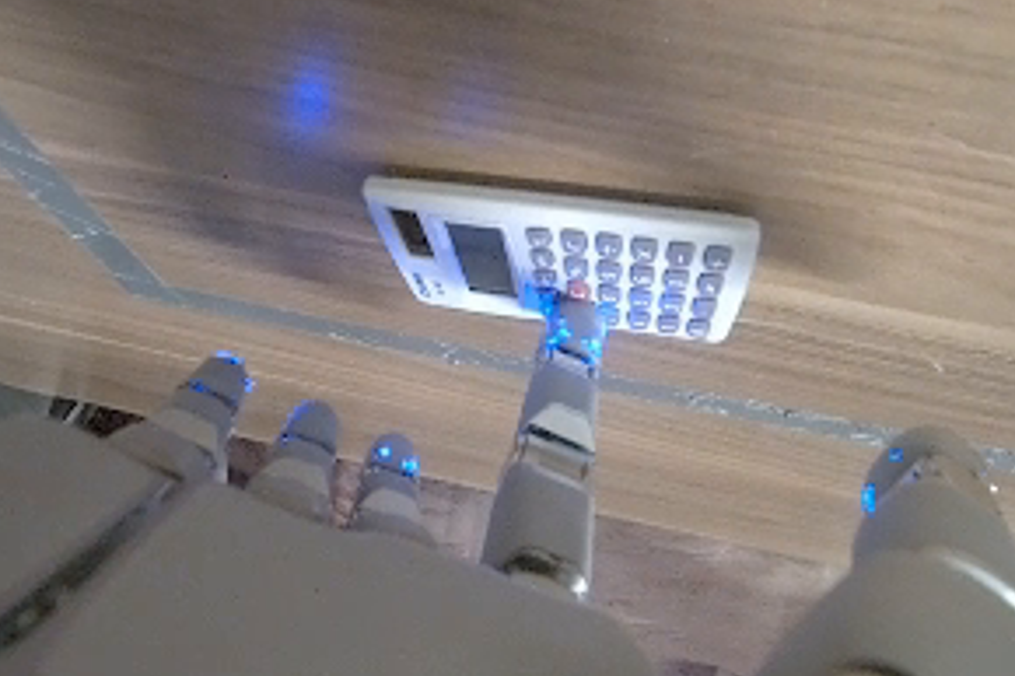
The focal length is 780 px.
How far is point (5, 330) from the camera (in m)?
0.39
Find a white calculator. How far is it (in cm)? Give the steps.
Pixel: (495, 246)
Edge pixels: (383, 236), (748, 282)
Size in pixels = sqrt((748 - 383)^2 + (282 - 236)^2) = 368 px
Real size: about 8.4 cm
Distance = focal length * real size / size in pixels = 780 * 8.4 / 368 = 17.8 cm
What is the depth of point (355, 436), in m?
0.45
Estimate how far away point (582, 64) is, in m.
0.13
